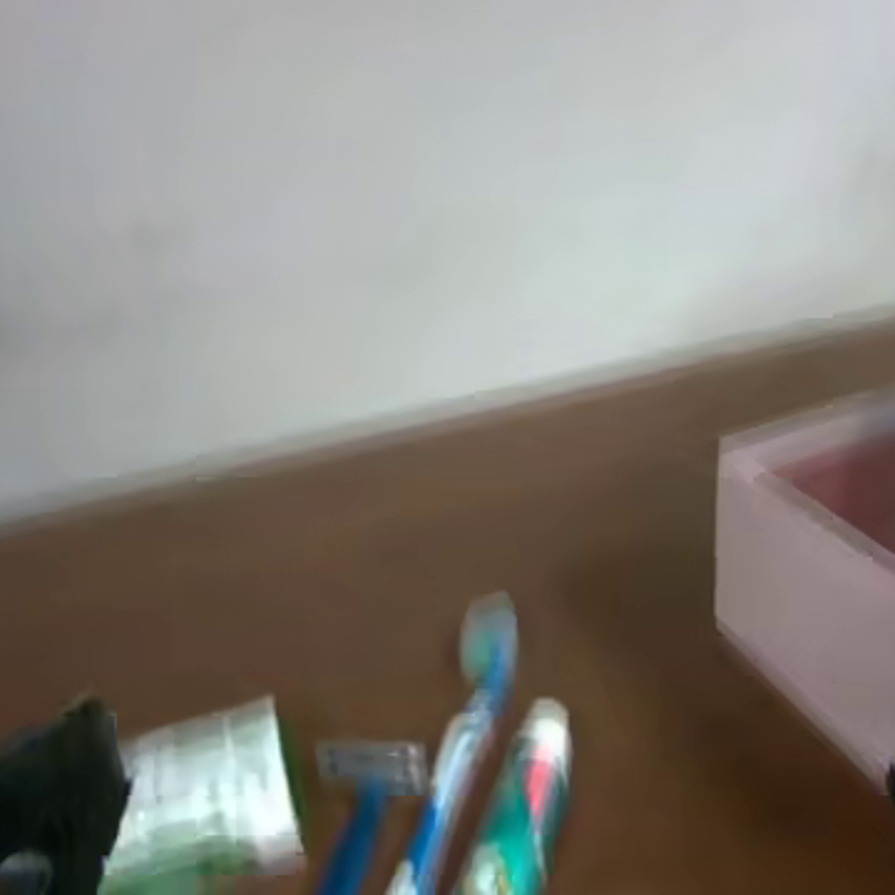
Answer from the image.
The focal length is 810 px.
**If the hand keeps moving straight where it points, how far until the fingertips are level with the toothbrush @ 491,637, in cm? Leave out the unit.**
23.2

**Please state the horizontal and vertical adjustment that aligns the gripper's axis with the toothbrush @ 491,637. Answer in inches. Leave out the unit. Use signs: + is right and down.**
(-0.4, 6.9)

